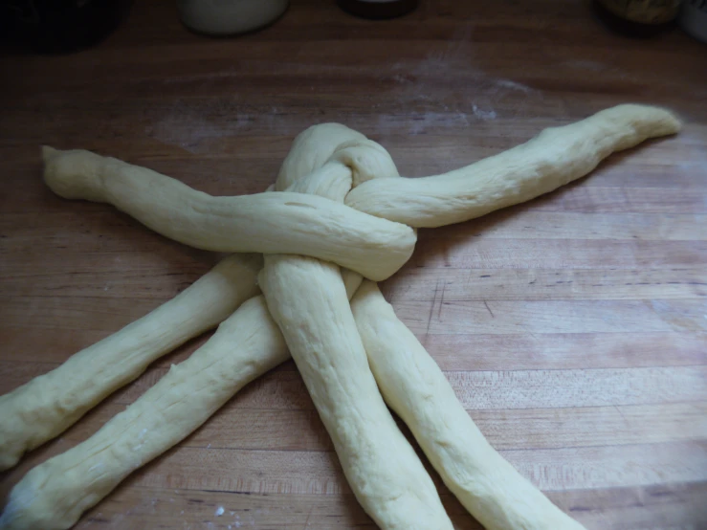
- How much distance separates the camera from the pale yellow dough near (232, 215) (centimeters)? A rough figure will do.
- 49 cm or so.
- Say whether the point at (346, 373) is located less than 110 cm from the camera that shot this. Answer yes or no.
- yes
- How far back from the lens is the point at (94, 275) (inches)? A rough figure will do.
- I'd estimate 21 in.
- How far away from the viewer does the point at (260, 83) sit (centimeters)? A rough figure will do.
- About 66 cm.
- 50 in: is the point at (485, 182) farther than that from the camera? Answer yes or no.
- no
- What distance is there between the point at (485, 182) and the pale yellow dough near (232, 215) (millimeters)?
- Around 183 mm.
